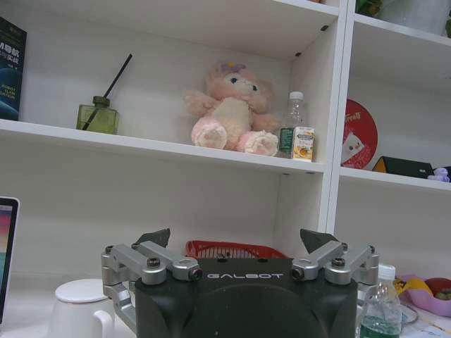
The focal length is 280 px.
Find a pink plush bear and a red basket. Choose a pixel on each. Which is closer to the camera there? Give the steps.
Pink plush bear: at (235, 122), depth: about 65.4 cm
Red basket: at (223, 246), depth: about 76.1 cm
Depths: 65.4 < 76.1
Closer: pink plush bear
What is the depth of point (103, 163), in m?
0.723
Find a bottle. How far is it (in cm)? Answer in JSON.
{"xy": [381, 322], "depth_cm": 41.5}
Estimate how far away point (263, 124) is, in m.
0.701
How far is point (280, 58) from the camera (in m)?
0.810
